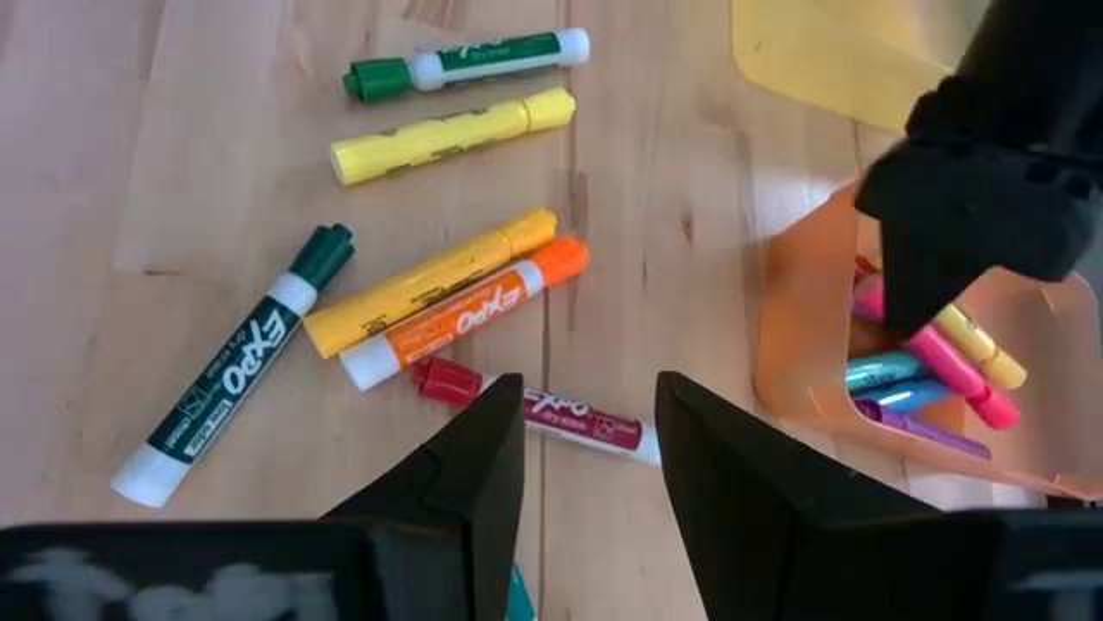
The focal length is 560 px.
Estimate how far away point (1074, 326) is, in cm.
32.5
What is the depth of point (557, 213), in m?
0.28
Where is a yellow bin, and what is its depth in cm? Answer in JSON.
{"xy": [852, 54], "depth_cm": 31.2}
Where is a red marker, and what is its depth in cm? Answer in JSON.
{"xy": [564, 420], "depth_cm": 24.4}
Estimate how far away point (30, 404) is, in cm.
19.1
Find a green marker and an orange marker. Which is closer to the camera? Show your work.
Green marker: pixel (150, 475), depth ≈ 18.5 cm
Orange marker: pixel (392, 351), depth ≈ 22.2 cm
Comparison: 18.5 < 22.2
Closer to the camera: green marker
